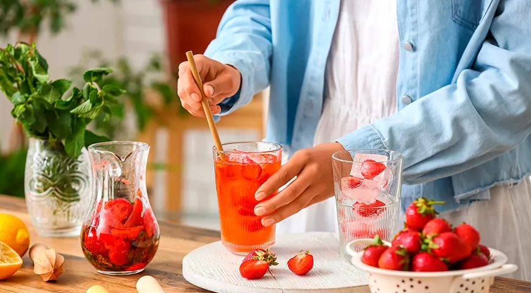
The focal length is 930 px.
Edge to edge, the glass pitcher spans 3.2 inches.
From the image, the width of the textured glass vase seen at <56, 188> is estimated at 3.8 inches.
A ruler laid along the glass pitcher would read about 6.7 inches.
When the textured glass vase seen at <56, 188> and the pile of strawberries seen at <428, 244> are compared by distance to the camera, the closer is the pile of strawberries.
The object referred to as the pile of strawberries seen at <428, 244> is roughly 5.0 inches long.
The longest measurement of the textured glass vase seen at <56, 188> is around 5.5 inches.
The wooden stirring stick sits 48.2 inches from the camera.
